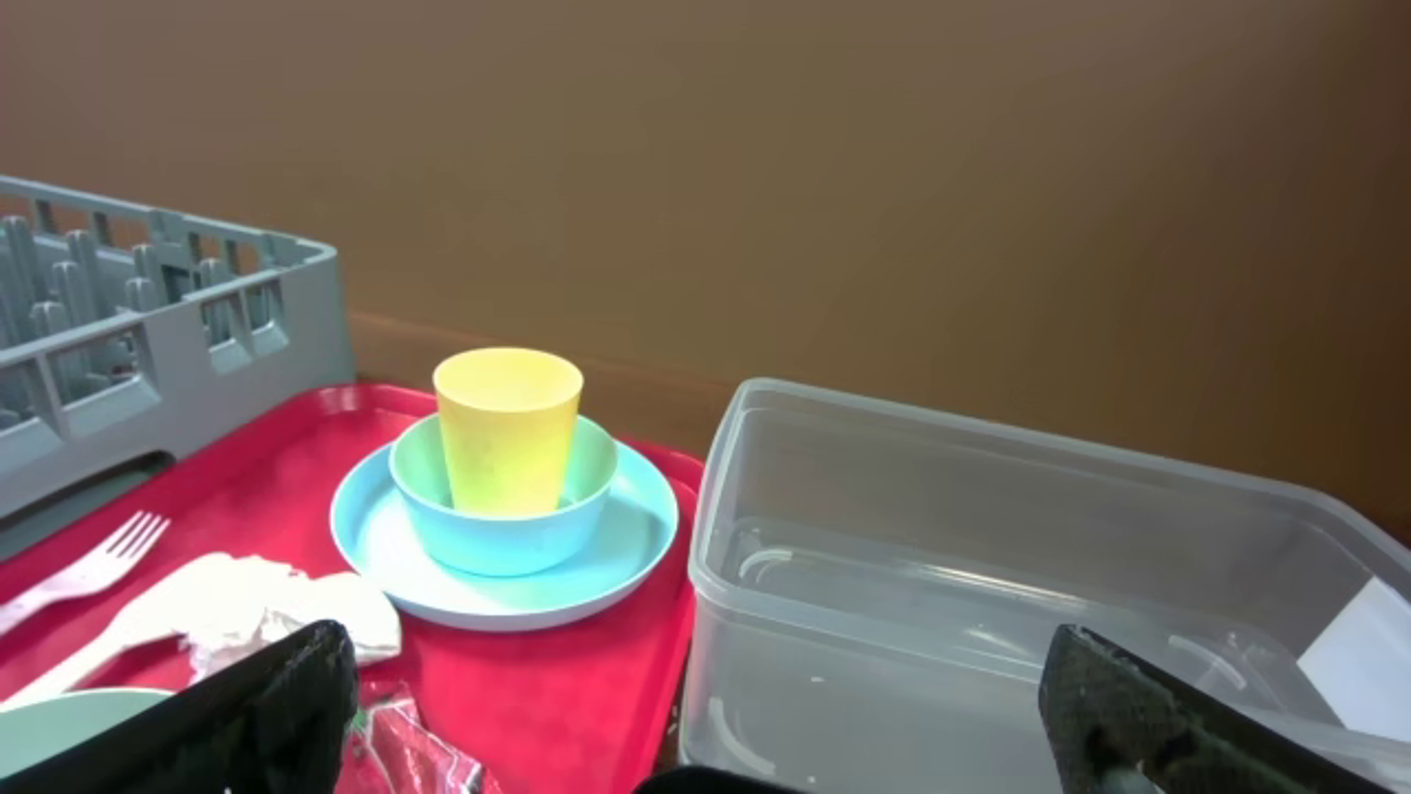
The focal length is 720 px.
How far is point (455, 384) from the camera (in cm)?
36.1
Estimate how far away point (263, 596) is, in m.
0.299
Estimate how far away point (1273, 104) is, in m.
0.479
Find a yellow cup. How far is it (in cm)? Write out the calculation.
Location: (508, 387)
Edges: (442, 432), (572, 432)
Size in the image = 572 - 442 = 130 px
True size: about 6.3 cm
Depth = focal length * true size / size in the image = 720 * 6.3 / 130 = 34.9 cm
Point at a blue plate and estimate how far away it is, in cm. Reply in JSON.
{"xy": [541, 598], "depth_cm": 34.6}
